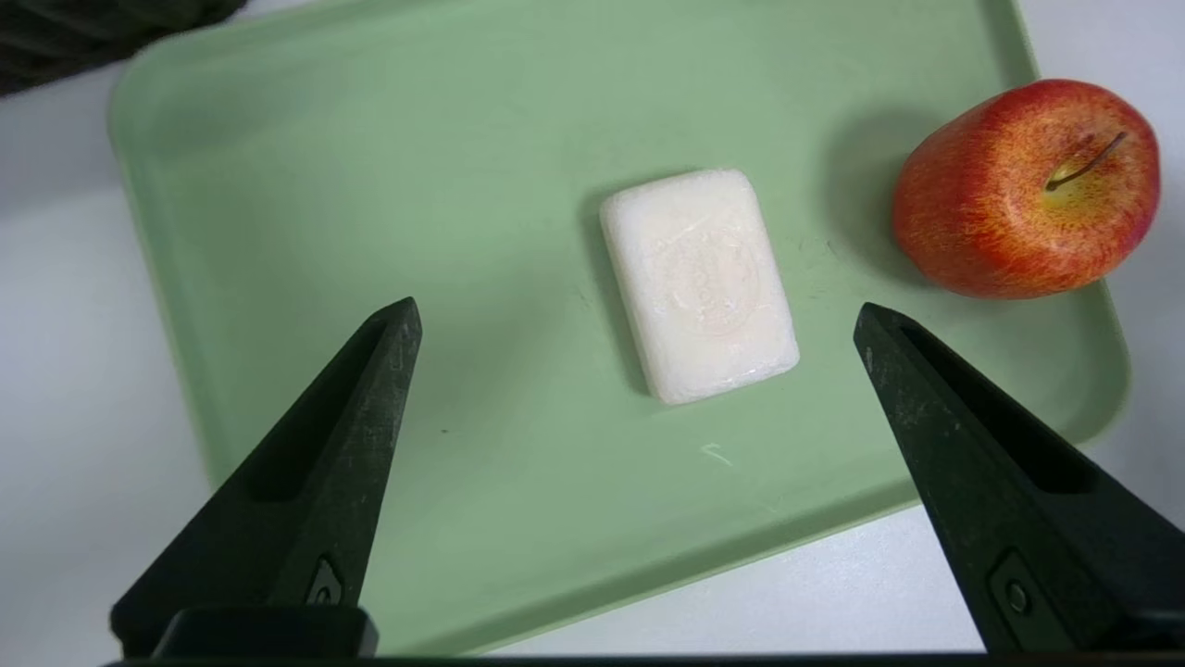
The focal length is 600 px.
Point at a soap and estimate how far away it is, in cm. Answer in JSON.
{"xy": [680, 223], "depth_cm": 23.0}
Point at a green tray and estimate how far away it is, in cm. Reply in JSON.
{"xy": [380, 146], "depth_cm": 25.0}
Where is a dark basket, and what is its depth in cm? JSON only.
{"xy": [63, 35], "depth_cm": 21.2}
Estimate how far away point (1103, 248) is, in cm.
19.8
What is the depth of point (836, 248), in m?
0.262
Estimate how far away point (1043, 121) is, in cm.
19.8
